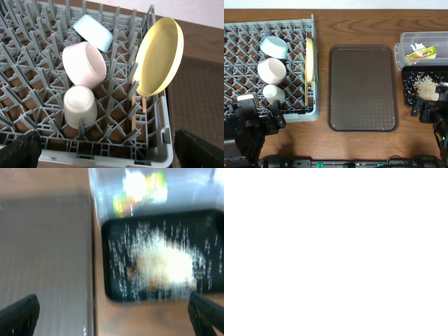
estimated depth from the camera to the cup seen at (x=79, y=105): 27cm
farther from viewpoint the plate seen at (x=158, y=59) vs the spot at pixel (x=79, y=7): the spot at pixel (x=79, y=7)
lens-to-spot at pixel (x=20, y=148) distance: 7cm
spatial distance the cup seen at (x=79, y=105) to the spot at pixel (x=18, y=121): 17cm
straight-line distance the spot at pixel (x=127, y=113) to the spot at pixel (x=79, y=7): 46cm
